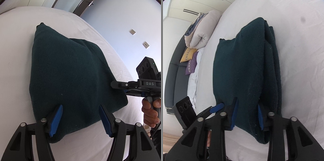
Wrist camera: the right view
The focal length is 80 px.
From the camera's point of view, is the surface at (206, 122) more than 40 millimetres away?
yes
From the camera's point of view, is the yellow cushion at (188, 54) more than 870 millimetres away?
yes
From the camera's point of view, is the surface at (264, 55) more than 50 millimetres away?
yes
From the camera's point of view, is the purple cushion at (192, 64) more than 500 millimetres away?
yes
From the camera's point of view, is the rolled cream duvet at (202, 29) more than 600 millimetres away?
yes
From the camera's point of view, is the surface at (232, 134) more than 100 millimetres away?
yes
